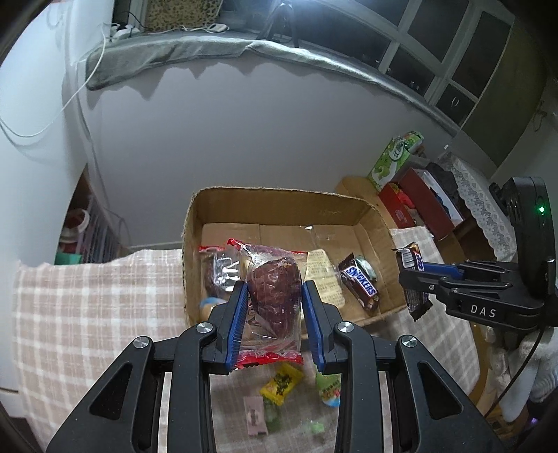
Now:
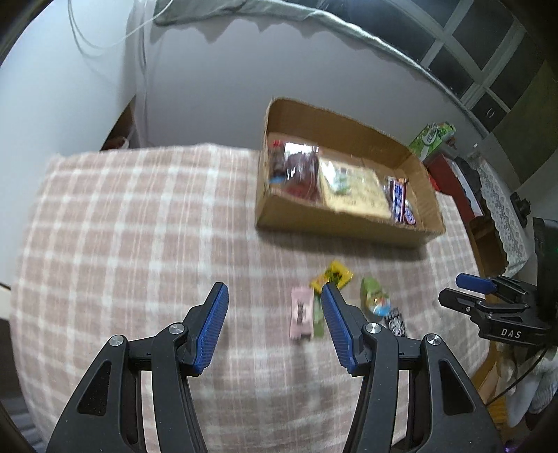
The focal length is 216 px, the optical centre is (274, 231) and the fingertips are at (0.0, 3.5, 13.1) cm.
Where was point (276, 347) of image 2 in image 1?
[238, 442]
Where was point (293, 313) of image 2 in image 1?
[246, 417]
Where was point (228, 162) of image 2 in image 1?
[164, 273]
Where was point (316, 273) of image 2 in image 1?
[266, 378]
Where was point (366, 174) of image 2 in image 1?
[312, 261]
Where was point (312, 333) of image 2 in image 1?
[266, 432]
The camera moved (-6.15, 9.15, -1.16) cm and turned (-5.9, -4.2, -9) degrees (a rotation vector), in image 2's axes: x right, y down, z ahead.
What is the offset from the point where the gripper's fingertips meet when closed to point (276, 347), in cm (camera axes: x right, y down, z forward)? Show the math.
Match in image 1: (238, 442)
Lens distortion: too large to triangulate
Depth by eye ≈ 17.5 cm
Right of the camera ≈ 0.1 cm
Down from the camera ≈ 10.5 cm
From the fingertips = (right, down, depth) - fingertips = (0.1, 10.5, 17.5) - (0.0, 3.5, 13.1) = (0.1, 7.0, 4.4) cm
Would the fingertips close on that exact spot? no
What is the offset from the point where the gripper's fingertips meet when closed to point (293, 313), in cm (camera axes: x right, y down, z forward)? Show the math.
Match in image 1: (246, 417)
Lens distortion: too large to triangulate
Depth by eye ≈ 19.3 cm
Right of the camera ≈ 1.7 cm
Down from the camera ≈ 7.8 cm
From the fingertips = (right, down, depth) - fingertips = (1.7, 7.8, 19.3) - (0.0, 3.5, 13.1) = (1.7, 4.3, 6.2) cm
Would the fingertips close on that exact spot? no
